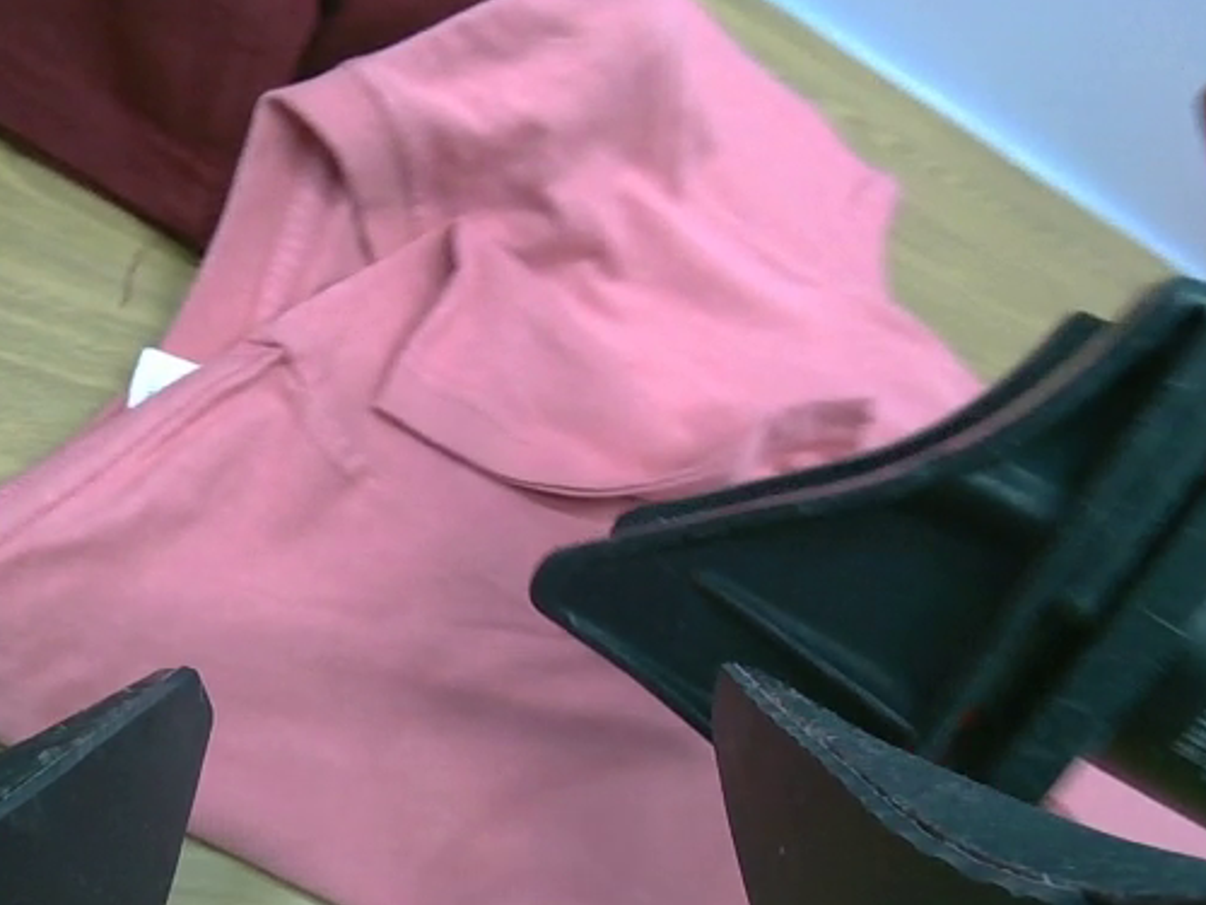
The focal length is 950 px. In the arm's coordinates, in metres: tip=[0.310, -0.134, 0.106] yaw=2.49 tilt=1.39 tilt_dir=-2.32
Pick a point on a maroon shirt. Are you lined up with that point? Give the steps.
Maroon shirt: pixel (133, 90)
Going straight down, the gripper lands at: (288, 819)
Offset right in the image ≈ -0.071 m
Offset up in the image ≈ 0.181 m
Image right, in the arm's axes = (cos(yaw), sin(yaw)) = (cos(2.49), sin(2.49)) = (-0.795, 0.606)
Image up, in the arm's axes = (-sin(yaw), cos(yaw)) = (-0.606, -0.795)
Move = offset right × image right + offset up × image up = -0.071 × (-0.795, 0.606) + 0.181 × (-0.606, -0.795) = (-0.053, -0.187) m
New position = tip + move = (0.310, -0.134) + (-0.053, -0.187) = (0.257, -0.321) m
Length of the move = √((-0.053)² + (-0.187)²) = 0.194 m
Lined up (within 0.02 m)? 0.194 ≥ 0.02, so no
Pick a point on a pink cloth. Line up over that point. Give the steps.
Pink cloth: pixel (541, 276)
Going straight down, the gripper lands at: (288, 819)
Offset right in the image ≈ 0.071 m
Offset up in the image ≈ 0.202 m
Image right, in the arm's axes = (cos(yaw), sin(yaw)) = (cos(2.49), sin(2.49)) = (-0.795, 0.606)
Image up, in the arm's axes = (-sin(yaw), cos(yaw)) = (-0.606, -0.795)
Move = offset right × image right + offset up × image up = 0.071 × (-0.795, 0.606) + 0.202 × (-0.606, -0.795) = (-0.179, -0.118) m
New position = tip + move = (0.310, -0.134) + (-0.179, -0.118) = (0.131, -0.252) m
Length of the move = √((-0.179)² + (-0.118)²) = 0.214 m
Lined up already (within 0.02 m)? 0.214 ≥ 0.02, so no
